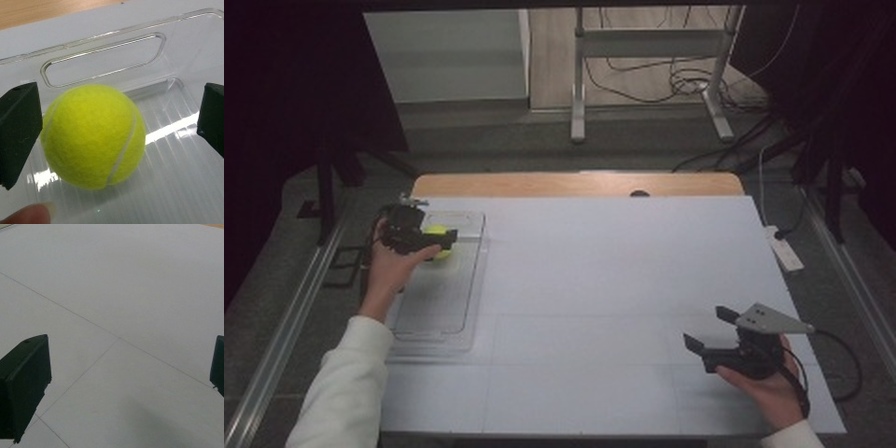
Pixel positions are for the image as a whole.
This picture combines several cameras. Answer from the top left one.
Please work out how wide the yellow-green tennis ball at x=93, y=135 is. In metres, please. 0.062 m
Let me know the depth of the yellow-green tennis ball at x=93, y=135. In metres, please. 0.111 m
